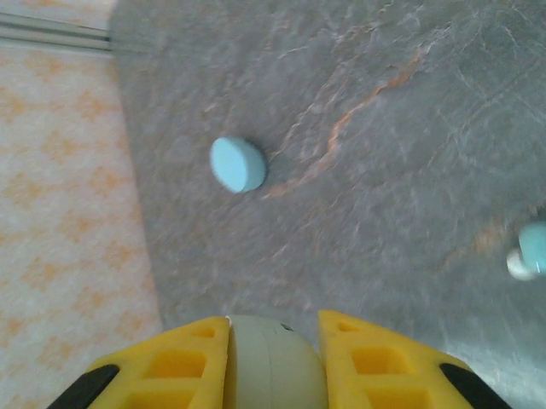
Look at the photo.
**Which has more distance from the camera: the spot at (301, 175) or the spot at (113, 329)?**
The spot at (113, 329).

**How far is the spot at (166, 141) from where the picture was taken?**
About 17.7 inches.

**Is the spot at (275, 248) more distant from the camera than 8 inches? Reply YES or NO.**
YES.

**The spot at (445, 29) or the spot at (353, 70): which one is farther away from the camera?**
The spot at (353, 70).

